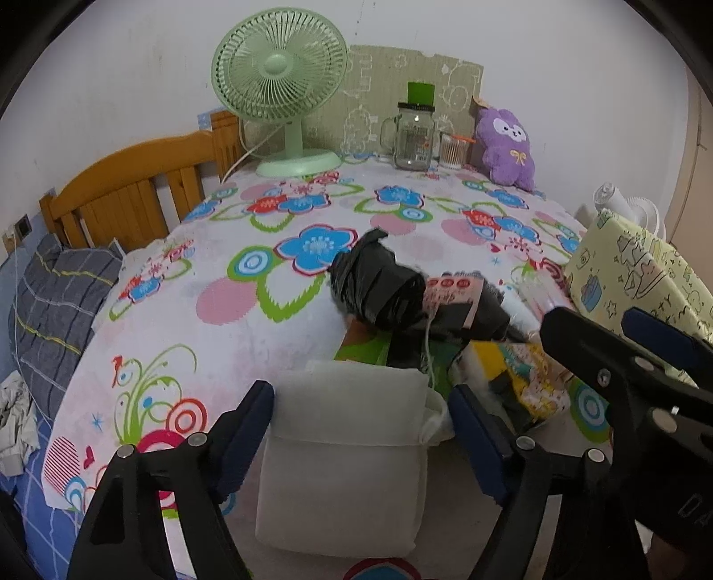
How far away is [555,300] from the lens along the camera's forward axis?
18.8cm

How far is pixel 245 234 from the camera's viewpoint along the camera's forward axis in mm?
284

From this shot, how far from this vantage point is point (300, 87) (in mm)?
303

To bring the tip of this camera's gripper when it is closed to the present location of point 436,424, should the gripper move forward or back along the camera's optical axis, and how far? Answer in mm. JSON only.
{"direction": "back", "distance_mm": 27}

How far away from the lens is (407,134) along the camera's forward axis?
429 mm

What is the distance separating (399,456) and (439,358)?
57 millimetres

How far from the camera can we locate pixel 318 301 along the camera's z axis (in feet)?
0.683

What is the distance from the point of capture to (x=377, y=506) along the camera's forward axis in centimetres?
9.2

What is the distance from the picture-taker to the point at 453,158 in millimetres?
514

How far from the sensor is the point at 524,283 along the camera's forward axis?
8.62 inches

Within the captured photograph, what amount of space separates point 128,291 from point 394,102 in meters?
0.621

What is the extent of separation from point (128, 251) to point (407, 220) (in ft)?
2.902

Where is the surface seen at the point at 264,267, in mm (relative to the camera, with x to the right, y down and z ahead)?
(-87, -41, 240)

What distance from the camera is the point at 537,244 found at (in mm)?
299

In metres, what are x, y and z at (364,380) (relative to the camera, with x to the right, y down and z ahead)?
(0.002, 0.028, 0.112)

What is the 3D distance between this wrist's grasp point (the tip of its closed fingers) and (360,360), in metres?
0.014

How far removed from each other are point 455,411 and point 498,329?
7.6 cm

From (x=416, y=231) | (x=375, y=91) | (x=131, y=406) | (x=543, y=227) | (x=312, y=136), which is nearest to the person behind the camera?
(x=131, y=406)

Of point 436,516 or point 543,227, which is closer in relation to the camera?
point 436,516

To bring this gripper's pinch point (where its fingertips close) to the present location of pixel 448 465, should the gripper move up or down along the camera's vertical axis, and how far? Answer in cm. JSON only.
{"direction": "down", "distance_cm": 4.5}

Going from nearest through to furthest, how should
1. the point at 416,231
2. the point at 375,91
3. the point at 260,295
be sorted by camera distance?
the point at 260,295
the point at 416,231
the point at 375,91

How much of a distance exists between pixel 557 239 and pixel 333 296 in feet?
1.129

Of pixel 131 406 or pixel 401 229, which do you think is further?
pixel 401 229

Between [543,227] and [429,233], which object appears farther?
[543,227]

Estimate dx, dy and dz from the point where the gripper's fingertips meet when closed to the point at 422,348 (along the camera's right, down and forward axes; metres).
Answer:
(0.034, -0.015, 0.013)

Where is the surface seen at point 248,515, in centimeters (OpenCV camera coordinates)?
(-5.4, 10.0, 9.9)

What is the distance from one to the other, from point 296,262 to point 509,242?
248 millimetres
